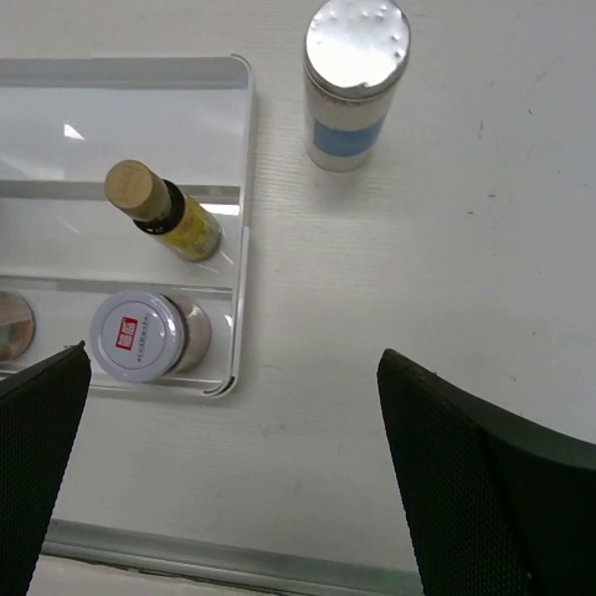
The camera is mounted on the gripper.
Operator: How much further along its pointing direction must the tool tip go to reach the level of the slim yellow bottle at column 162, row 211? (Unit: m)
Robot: 0.144
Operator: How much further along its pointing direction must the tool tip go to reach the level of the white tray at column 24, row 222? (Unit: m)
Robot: 0.248
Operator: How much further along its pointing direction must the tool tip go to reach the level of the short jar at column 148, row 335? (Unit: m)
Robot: 0.102
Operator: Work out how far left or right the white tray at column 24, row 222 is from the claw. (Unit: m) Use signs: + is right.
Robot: -0.200
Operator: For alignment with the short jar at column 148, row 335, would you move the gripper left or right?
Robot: left
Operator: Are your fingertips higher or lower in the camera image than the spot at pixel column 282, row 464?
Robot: higher
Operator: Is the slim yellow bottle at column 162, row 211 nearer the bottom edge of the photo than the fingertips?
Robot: no
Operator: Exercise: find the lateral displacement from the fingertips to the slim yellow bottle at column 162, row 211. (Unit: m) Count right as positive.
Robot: -0.048
